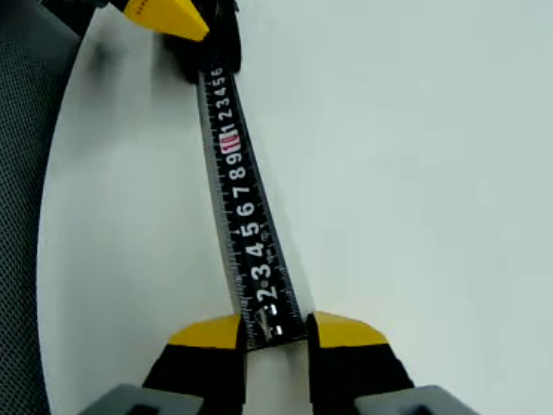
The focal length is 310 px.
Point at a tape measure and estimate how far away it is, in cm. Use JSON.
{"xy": [260, 283], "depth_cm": 12.1}
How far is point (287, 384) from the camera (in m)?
0.111
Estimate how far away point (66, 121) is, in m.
0.202
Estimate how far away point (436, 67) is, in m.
0.204
